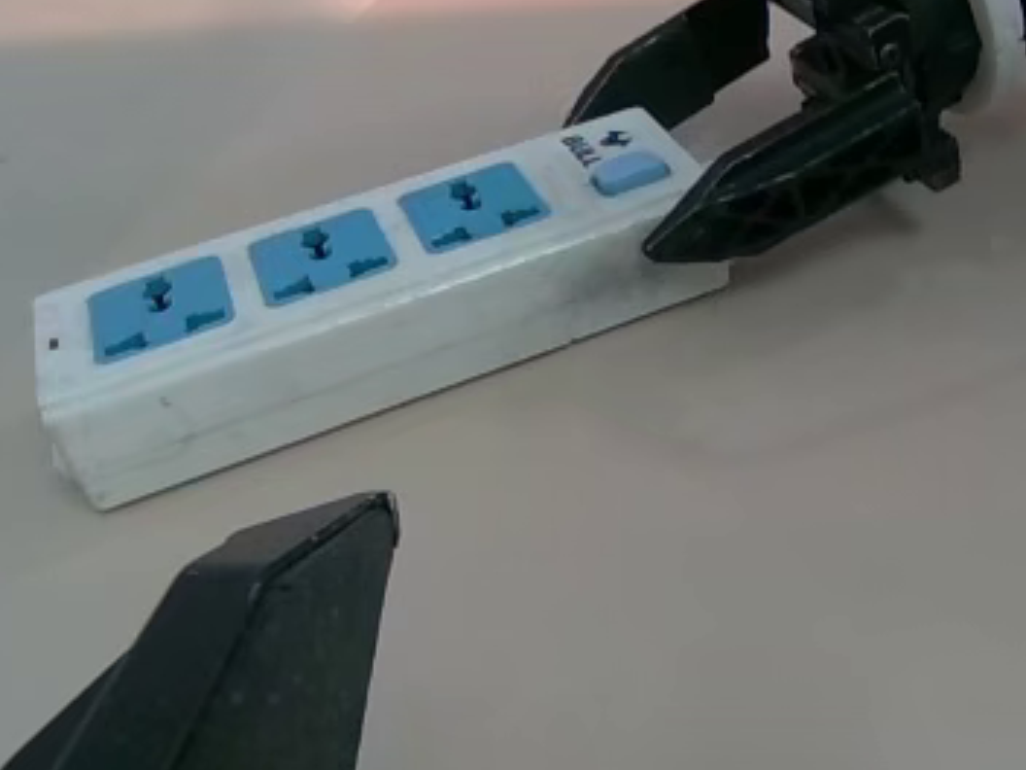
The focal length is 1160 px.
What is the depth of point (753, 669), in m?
0.23
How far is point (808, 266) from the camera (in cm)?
32.7
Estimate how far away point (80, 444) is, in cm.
27.1
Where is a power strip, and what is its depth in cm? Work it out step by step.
Pixel: (188, 363)
Opposite edges: (42, 413), (678, 200)
Size in pixels = sqrt((678 - 42)^2 + (413 - 200)^2) = 671 px
True size: about 16.2 cm
Depth = focal length * true size / size in pixels = 1160 * 16.2 / 671 = 28.0 cm
